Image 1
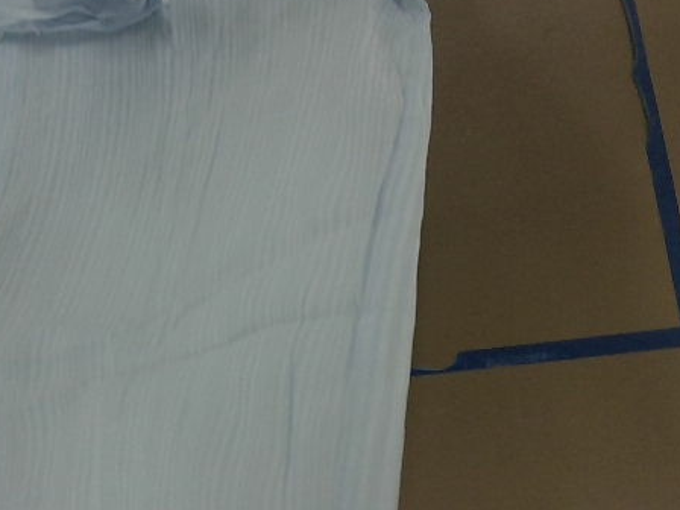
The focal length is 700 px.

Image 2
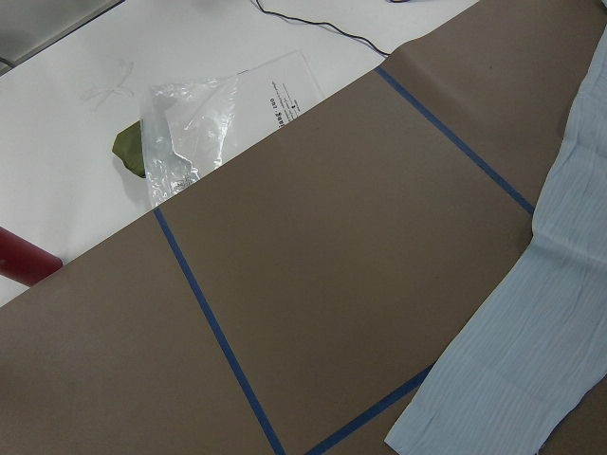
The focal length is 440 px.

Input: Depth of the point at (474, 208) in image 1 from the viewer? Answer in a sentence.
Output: The distance from the camera to the point at (474, 208) in image 1 is 37.7 centimetres.
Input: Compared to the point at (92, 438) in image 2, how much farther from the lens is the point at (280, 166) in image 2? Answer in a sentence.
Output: The point at (280, 166) in image 2 is more remote from the camera than the point at (92, 438) in image 2 by 11.5 centimetres.
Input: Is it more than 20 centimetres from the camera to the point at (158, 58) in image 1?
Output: yes
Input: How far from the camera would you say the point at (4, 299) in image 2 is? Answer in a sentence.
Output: The distance from the camera to the point at (4, 299) in image 2 is 73.1 centimetres.
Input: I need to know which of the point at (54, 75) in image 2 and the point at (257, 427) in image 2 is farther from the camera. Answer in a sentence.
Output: Between the point at (257, 427) in image 2 and the point at (54, 75) in image 2, the one that lies farther from the camera is the point at (54, 75) in image 2.
